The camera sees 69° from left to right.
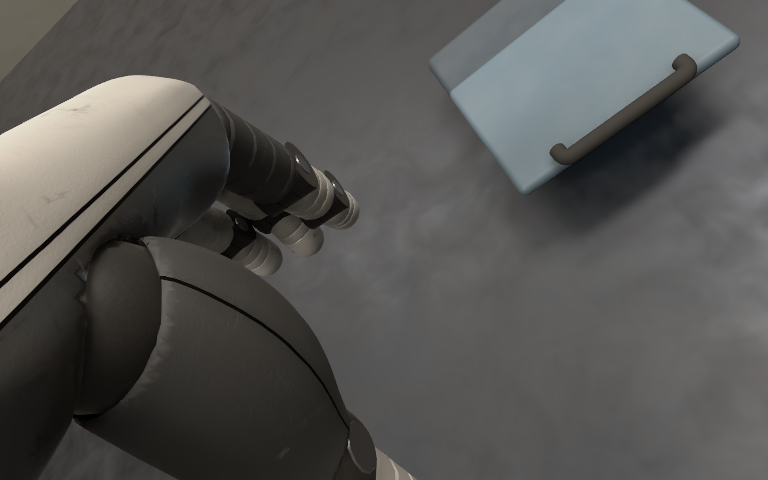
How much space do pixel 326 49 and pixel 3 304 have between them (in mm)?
721

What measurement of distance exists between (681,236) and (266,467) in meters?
0.384

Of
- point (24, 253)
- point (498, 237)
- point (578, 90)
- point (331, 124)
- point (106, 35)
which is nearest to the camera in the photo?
point (24, 253)

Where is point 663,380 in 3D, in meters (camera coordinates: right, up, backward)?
(0.188, -0.094, -0.378)

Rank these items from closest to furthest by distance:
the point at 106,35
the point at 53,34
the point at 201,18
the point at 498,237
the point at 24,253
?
the point at 24,253 → the point at 498,237 → the point at 201,18 → the point at 106,35 → the point at 53,34

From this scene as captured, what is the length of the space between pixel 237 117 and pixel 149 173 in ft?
0.249

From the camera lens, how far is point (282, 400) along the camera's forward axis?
0.111 metres

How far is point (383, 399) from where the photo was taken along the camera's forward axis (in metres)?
0.487

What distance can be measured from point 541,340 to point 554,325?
0.015 metres

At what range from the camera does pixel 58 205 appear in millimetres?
93

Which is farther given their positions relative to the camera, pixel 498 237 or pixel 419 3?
pixel 419 3

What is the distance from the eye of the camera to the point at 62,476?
2.243ft

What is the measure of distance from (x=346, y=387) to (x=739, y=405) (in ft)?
0.999

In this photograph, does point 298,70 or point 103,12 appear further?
point 103,12

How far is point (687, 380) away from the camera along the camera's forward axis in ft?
1.214

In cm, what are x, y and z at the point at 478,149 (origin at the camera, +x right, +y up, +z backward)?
(9.1, 8.7, -54.2)

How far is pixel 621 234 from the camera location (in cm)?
43.3

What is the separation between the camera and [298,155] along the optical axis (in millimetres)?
227

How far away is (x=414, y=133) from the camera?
59.7 cm

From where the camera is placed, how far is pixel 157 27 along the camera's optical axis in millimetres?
1088

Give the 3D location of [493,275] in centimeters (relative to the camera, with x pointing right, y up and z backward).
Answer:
(9.3, -3.0, -47.9)

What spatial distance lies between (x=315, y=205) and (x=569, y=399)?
26.5 cm

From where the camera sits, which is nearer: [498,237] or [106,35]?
[498,237]
